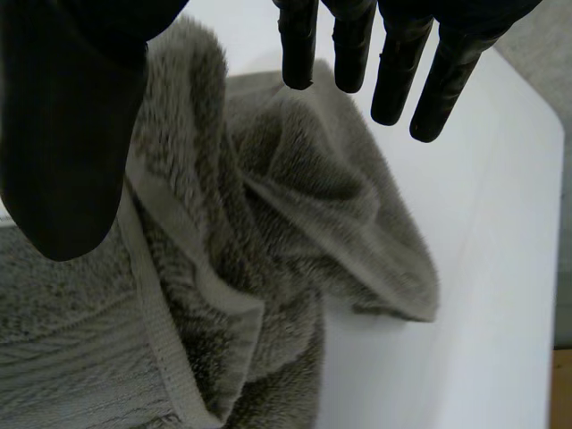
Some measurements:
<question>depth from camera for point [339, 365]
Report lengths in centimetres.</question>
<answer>~22.7 centimetres</answer>
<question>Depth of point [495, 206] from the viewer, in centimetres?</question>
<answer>~38.9 centimetres</answer>
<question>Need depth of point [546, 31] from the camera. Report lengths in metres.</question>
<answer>~0.545 metres</answer>
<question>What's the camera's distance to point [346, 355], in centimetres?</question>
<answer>~23.2 centimetres</answer>
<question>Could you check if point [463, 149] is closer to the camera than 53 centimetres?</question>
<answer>yes</answer>
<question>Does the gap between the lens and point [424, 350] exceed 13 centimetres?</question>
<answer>yes</answer>
